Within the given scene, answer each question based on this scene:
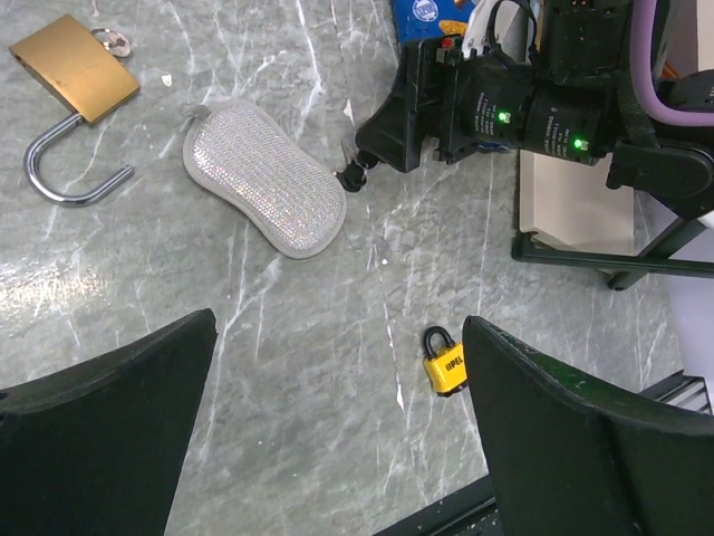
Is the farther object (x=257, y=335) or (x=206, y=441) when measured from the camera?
(x=257, y=335)

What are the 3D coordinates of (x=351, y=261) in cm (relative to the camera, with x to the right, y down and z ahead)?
(-0.4, -0.9, 43.4)

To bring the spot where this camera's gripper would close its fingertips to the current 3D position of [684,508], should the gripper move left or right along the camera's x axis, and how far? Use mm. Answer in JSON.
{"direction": "right", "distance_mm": 47}

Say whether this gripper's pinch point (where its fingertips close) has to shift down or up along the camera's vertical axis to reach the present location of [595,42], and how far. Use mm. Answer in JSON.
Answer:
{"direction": "up", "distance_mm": 151}

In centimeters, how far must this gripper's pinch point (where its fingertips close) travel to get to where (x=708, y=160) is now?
24.4

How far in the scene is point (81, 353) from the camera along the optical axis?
31.0 cm

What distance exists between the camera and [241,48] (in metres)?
0.40

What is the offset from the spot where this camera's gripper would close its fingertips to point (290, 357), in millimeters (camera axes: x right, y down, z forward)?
(-52, 60, 240)

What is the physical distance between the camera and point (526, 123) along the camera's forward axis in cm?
31.5

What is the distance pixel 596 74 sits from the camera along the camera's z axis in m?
0.26

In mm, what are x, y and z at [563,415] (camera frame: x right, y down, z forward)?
(37, 26, 77)

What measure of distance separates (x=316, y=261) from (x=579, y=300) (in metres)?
0.41

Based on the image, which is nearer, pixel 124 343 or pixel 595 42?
pixel 595 42

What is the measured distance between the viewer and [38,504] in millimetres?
70

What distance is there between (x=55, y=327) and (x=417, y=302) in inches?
12.73

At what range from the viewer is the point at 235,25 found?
0.40 metres

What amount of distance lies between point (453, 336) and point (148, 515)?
1.369ft

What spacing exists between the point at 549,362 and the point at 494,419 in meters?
0.02

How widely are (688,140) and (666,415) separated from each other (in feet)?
0.84

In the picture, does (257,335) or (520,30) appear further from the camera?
(520,30)

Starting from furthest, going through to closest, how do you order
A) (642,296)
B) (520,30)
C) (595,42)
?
(642,296)
(520,30)
(595,42)

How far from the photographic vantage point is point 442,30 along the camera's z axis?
18.92 inches

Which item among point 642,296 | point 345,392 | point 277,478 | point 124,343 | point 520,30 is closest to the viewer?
point 124,343

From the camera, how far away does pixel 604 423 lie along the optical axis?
6.6 cm

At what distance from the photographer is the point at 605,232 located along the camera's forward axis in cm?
61.9

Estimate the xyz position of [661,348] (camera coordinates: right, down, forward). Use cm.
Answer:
(50.7, 13.0, 71.7)

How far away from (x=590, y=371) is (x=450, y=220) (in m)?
0.32
